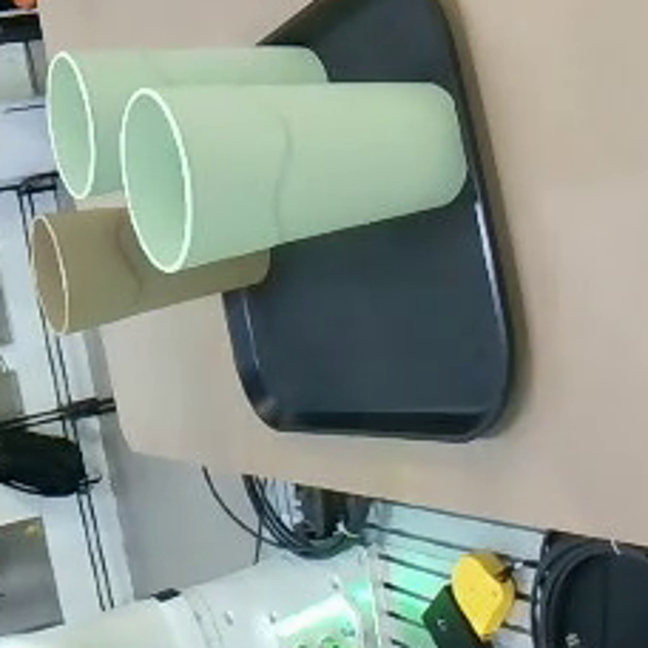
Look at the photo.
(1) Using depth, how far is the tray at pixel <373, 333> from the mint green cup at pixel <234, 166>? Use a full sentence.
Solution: Between the tray at pixel <373, 333> and the mint green cup at pixel <234, 166>, the distance is 9 inches.
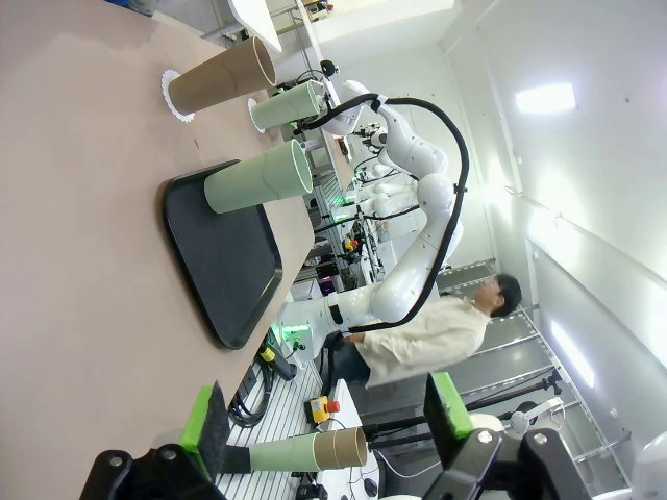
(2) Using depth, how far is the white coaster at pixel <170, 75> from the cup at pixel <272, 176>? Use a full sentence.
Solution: Between the white coaster at pixel <170, 75> and the cup at pixel <272, 176>, the distance is 10 inches.
